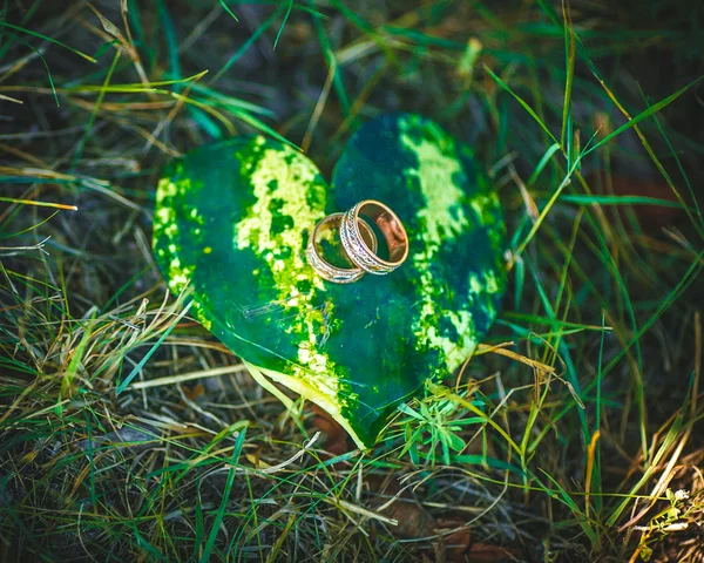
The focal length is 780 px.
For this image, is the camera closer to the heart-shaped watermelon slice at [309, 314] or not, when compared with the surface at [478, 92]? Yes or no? Yes.
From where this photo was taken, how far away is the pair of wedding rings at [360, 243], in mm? 212
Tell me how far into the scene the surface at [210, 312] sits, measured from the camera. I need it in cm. 23
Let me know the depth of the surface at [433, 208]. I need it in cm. 24
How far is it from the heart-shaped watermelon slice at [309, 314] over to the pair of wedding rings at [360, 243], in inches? 1
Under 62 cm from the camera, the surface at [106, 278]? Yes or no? Yes.
